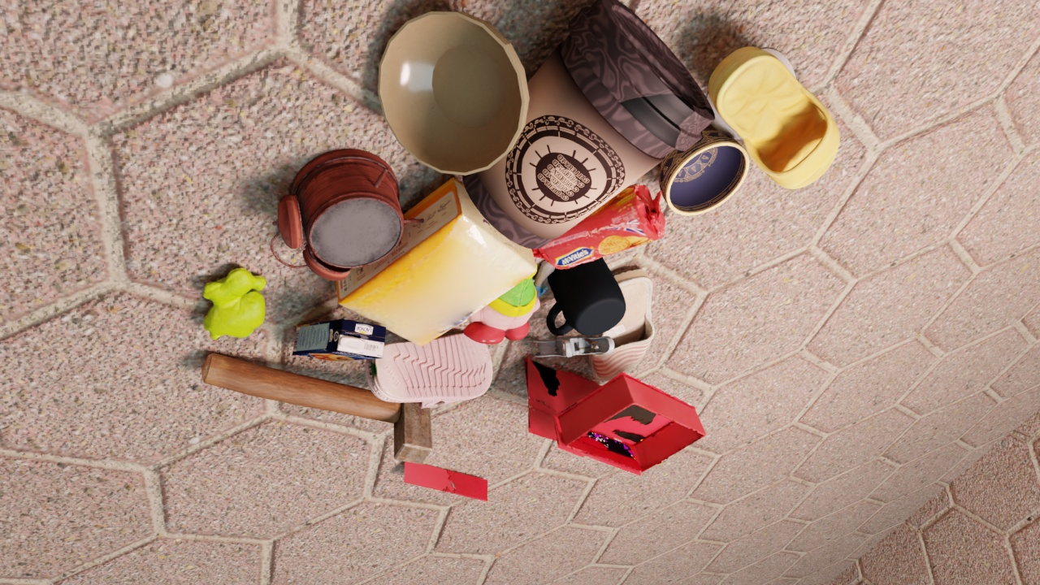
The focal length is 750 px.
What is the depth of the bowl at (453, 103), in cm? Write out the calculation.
Edges: (455, 12), (455, 175)
Physical span ≈ 15.8 cm
Span in pixels = 175 − 12 = 163 px
Distance = focal length × physical span / span in pixels = 750 × 15.8 / 163 = 72.7 cm
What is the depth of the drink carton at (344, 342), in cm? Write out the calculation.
Edges: (296, 339), (385, 339)
Physical span ≈ 11.0 cm
Span in pixels = 385 − 296 = 89 px
Distance = focal length × physical span / span in pixels = 750 × 11.0 / 89 = 92.7 cm
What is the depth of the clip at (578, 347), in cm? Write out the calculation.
Edges: (535, 348), (615, 344)
Physical span ≈ 11.6 cm
Span in pixels = √((615 − 535)² + (348 − 344)²) = 80 px
Distance = focal length × physical span / span in pixels = 750 × 11.6 / 80 = 108.8 cm
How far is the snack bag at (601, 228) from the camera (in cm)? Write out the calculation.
Edges: (533, 251), (661, 208)
Physical span ≈ 16.6 cm
Span in pixels = √((661 − 533)² + (251 − 208)²) = 135 px
Distance = focal length × physical span / span in pixels = 750 × 16.6 / 135 = 92.2 cm
